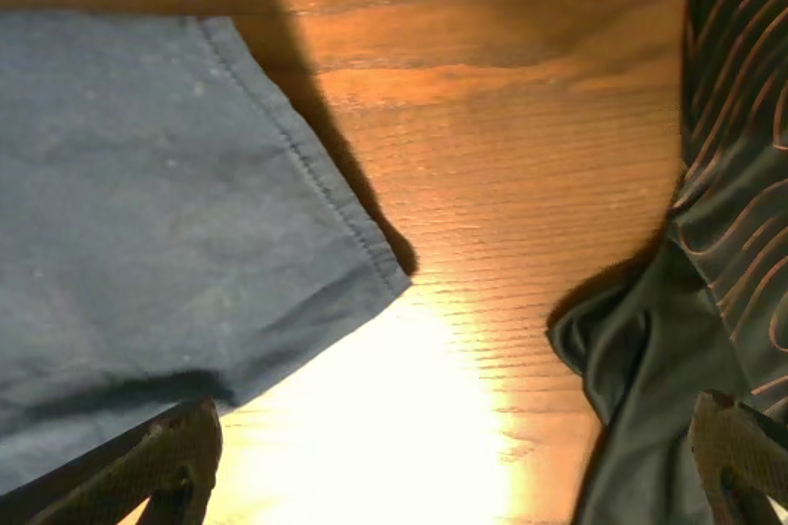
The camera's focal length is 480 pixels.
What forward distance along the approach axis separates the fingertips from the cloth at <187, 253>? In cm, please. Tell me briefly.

The cloth at <187, 253> is 15.2 cm ahead.

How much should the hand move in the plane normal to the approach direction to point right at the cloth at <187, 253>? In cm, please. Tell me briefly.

You'd move 13.7 cm left and 3.0 cm down.

